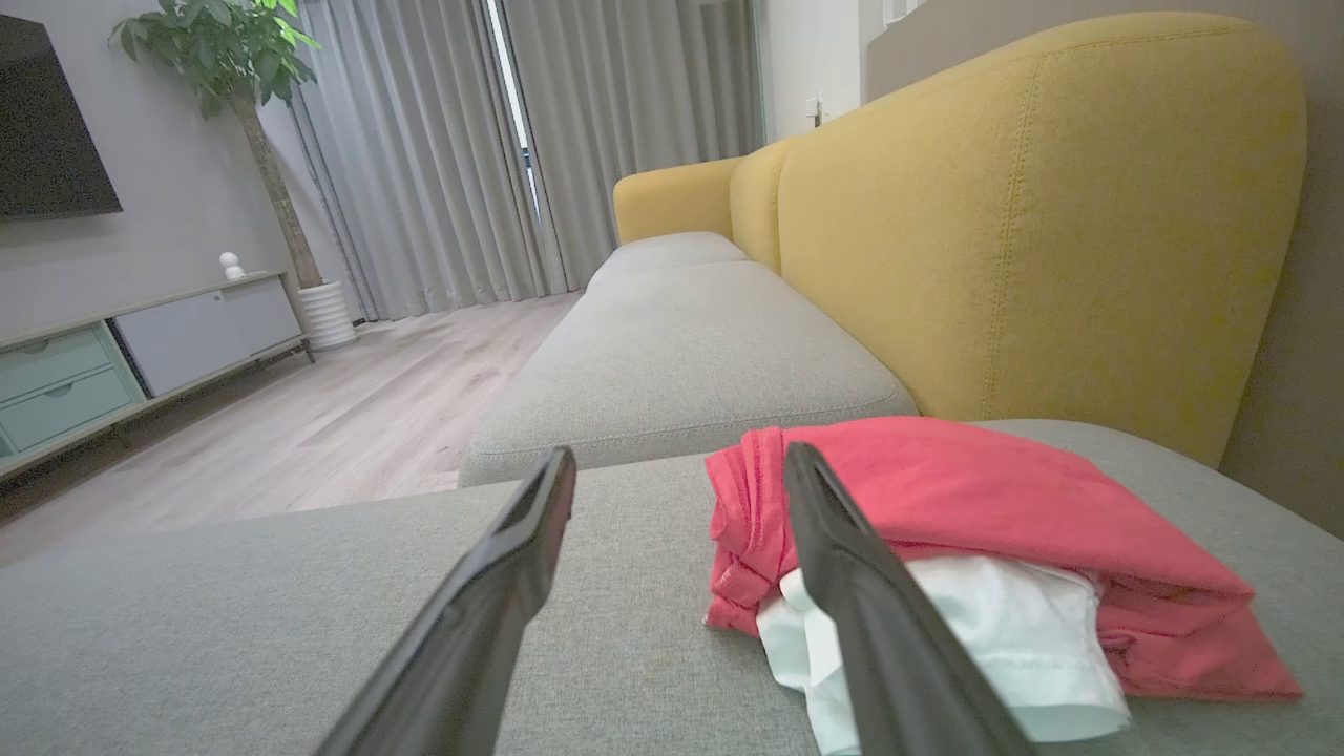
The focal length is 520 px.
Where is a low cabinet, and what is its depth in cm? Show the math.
Location: (148, 347)
Edges: (114, 313), (155, 405)
Apparent size = √((155 - 114)² + (405 - 313)²) = 101 px
True size ≈ 35.0 cm
Depth = focal length · true size / apparent size = 520 · 35.0 / 101 = 180.2 cm
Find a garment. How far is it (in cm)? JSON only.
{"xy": [998, 547], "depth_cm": 19.7}
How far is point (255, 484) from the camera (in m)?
1.423
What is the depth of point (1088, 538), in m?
0.195
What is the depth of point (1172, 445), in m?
0.528
